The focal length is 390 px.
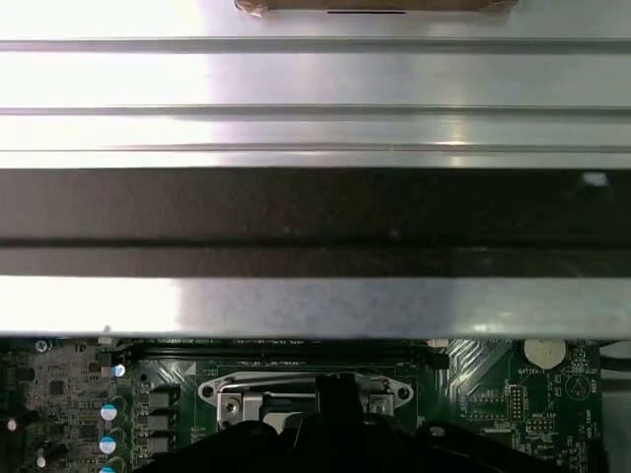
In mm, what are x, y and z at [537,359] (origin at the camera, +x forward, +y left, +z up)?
(182, -105, -56)

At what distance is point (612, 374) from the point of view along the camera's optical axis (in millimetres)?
202

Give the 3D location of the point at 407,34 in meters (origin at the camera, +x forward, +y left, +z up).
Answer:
(0.221, -0.054, 0.117)

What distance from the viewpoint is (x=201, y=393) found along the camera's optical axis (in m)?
0.187

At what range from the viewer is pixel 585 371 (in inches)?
7.38

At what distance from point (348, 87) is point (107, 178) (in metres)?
0.202

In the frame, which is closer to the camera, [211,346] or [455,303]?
[455,303]

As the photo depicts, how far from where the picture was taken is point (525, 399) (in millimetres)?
187

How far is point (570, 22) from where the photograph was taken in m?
0.218

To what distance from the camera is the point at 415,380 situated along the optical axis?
7.39 inches

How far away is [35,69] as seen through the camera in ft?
0.727

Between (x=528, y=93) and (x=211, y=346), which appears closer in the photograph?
(x=211, y=346)

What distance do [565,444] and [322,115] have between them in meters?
0.209

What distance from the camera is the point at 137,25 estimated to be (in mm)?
222

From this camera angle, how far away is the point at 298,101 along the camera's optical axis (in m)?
0.223

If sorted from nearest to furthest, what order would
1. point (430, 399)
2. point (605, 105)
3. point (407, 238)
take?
point (407, 238) → point (430, 399) → point (605, 105)

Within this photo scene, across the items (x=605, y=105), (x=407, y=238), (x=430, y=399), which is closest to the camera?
(x=407, y=238)

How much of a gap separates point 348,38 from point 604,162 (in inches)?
6.46

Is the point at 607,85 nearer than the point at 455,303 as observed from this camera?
No

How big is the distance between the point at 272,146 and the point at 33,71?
14.4 centimetres

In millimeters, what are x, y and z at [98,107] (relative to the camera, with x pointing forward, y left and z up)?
(222, 123, 76)

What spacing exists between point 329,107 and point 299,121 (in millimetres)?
19

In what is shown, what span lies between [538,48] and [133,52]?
232mm
